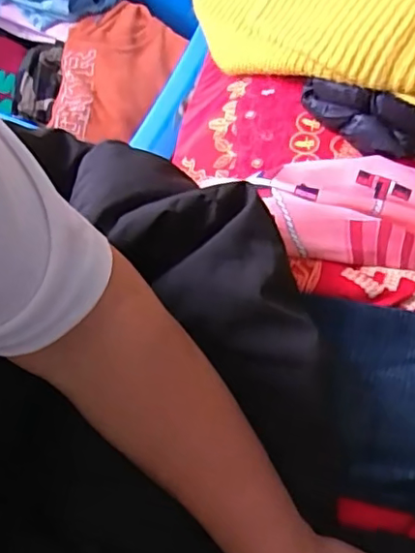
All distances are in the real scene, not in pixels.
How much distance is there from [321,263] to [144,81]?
567mm

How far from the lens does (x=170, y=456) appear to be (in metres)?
0.329

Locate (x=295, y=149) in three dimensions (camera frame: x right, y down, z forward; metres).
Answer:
(0.067, -0.098, 0.470)

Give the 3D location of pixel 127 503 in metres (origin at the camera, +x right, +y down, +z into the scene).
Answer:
(-0.056, 0.156, 0.384)

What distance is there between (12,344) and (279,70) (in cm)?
31.2

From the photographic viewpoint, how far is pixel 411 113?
45.4 cm

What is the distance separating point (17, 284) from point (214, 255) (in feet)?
0.480

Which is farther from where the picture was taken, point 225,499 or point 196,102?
point 196,102

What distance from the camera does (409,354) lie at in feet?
1.407

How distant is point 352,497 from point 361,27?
332 millimetres

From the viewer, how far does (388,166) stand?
45.4cm

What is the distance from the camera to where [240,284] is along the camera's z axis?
0.373 meters

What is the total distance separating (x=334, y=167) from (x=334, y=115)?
42 mm

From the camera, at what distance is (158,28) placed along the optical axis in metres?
0.919

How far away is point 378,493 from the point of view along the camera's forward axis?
400 mm

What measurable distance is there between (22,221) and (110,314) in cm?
7.0

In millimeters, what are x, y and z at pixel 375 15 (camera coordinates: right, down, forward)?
(116, -181, 429)

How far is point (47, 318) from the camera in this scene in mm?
282

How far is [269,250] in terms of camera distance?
0.382 metres
